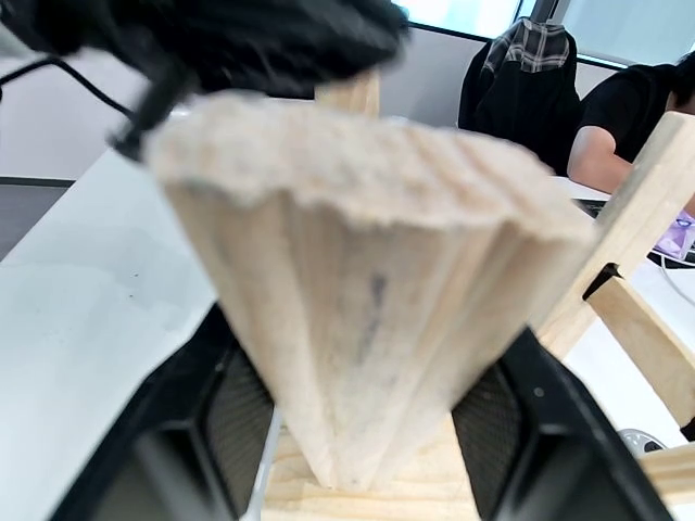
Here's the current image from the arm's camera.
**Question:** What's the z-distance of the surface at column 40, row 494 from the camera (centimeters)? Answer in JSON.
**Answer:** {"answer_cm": 18.0}

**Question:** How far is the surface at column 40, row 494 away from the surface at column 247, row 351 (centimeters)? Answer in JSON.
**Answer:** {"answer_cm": 22.4}

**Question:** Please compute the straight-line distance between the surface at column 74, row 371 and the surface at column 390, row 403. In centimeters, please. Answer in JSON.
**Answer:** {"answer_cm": 27.1}

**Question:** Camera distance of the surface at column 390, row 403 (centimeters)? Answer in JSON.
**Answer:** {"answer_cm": 6.8}

